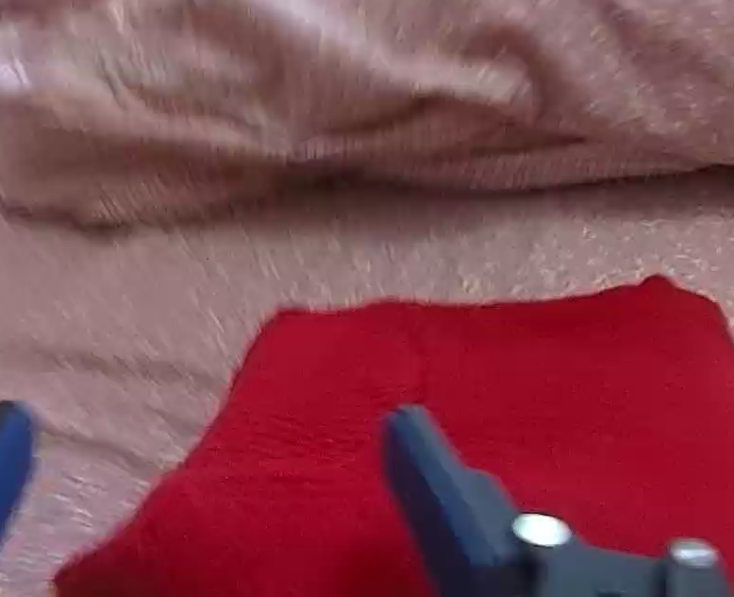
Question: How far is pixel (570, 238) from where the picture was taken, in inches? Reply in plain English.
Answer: In this image, the depth of pixel (570, 238) is roughly 14.5 in.

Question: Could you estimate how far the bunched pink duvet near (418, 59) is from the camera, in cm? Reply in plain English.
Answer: Measured from the camera, the bunched pink duvet near (418, 59) is 35.6 cm away.

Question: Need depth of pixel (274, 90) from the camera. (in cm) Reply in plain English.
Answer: The depth of pixel (274, 90) is 38.5 cm.

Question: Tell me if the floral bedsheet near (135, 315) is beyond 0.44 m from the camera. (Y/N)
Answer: N

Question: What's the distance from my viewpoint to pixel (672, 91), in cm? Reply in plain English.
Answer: In this image, the depth of pixel (672, 91) is roughly 34.4 cm.

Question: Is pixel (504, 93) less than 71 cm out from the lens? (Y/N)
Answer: Y

